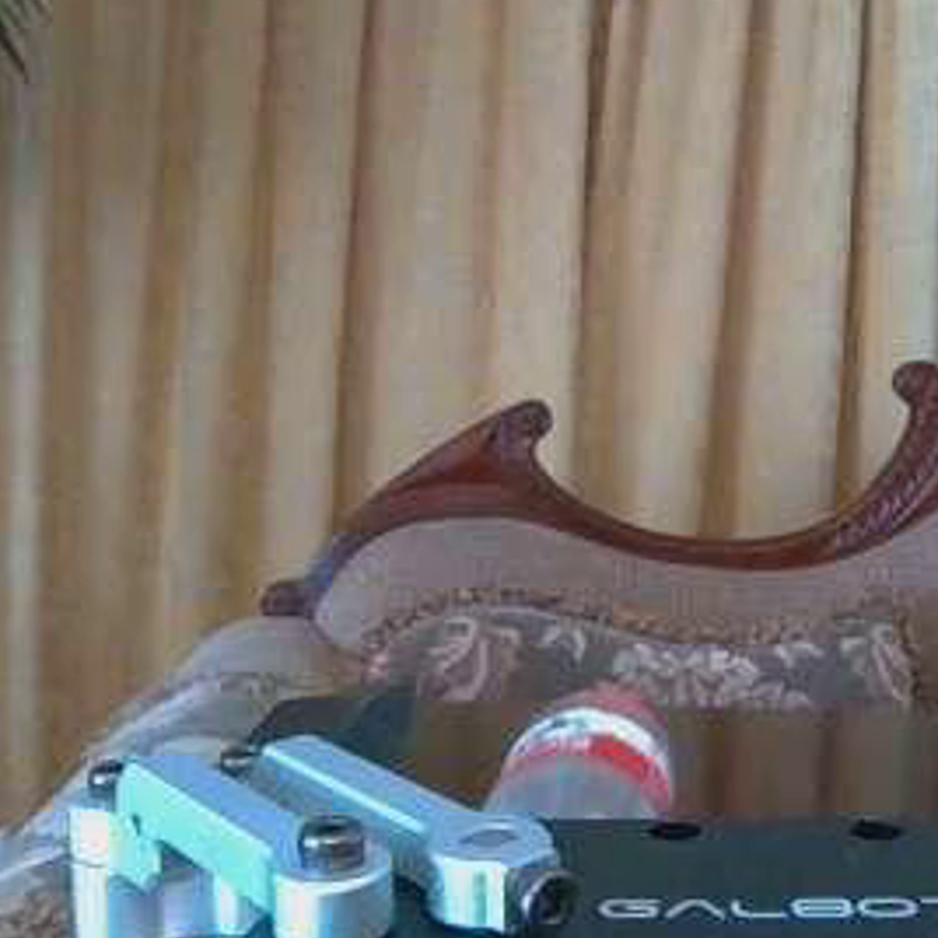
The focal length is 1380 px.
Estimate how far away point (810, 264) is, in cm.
246.9
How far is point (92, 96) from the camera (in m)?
2.32
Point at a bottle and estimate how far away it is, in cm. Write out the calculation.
Position in the image: (586, 757)
Endpoints: (509, 752), (670, 752)
Apparent size = 670 - 509 = 161 px
Real size ≈ 6.0 cm
Depth = focal length · real size / apparent size = 1380 · 6.0 / 161 = 51.4 cm
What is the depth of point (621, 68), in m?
2.43
